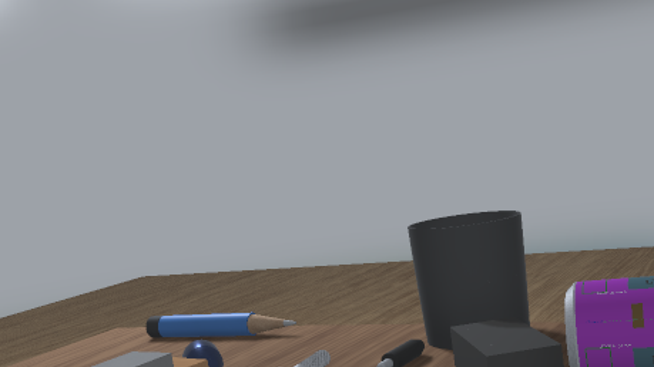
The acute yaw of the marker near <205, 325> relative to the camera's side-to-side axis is 28°.
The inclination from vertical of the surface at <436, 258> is 2°.
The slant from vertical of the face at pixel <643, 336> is 12°.
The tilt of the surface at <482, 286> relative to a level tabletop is 88°.
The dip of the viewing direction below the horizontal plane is 2°.
